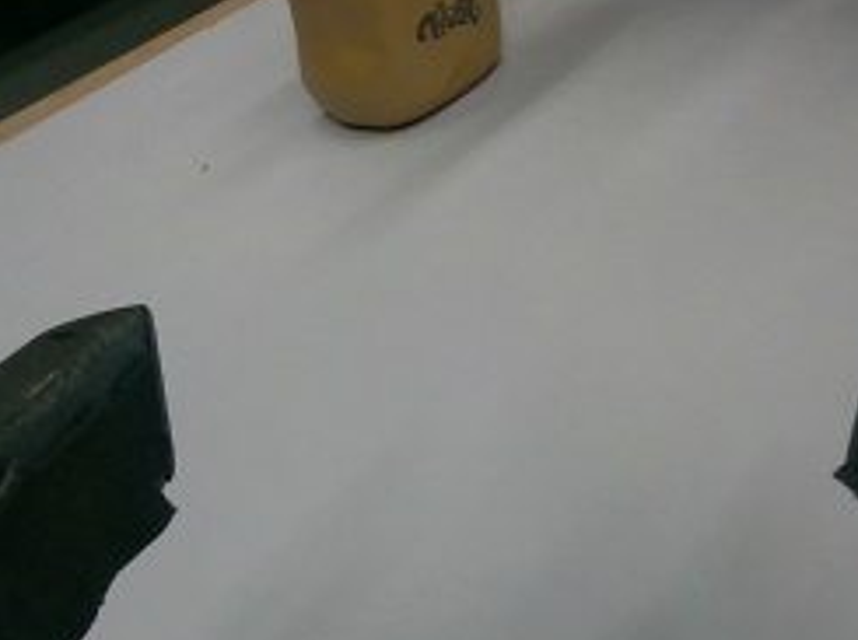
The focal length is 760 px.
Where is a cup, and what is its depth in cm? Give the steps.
Pixel: (393, 26)
Endpoints: (295, 41), (499, 41)
Span in the image = 499 - 295 = 204 px
Actual span ≈ 7.9 cm
Distance = focal length * actual span / span in the image = 760 * 7.9 / 204 = 29.4 cm
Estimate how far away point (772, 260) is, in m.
0.202
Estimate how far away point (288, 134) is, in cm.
31.8
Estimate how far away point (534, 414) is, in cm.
18.2
